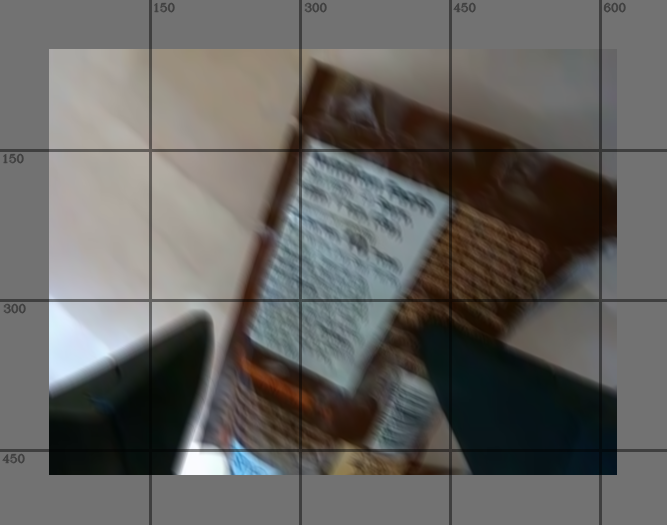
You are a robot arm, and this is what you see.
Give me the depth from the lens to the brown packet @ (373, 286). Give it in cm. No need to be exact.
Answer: 10 cm
